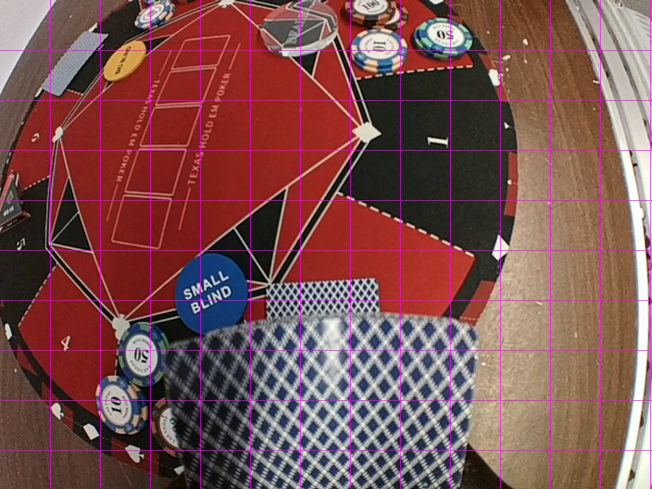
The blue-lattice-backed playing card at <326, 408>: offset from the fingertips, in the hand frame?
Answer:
left: 3 millimetres, then up: 33 millimetres, then back: 18 millimetres
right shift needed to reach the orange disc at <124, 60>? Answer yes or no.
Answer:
no
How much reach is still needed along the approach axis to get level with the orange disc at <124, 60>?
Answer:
230 millimetres
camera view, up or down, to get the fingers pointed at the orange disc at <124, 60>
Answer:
up
